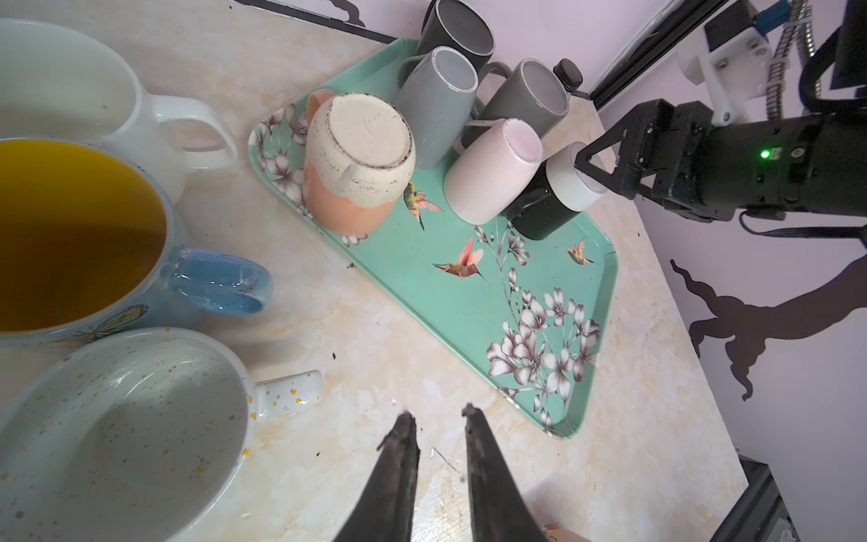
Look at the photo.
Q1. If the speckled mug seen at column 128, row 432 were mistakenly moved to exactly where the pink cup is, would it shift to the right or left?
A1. right

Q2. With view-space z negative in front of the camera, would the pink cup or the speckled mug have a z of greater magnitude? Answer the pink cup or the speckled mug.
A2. the pink cup

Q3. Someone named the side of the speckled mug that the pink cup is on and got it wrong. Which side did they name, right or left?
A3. left

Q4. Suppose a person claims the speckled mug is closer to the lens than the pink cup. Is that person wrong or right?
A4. right

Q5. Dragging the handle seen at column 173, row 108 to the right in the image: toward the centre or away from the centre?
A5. toward the centre

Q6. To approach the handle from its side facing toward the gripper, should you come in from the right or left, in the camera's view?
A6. right

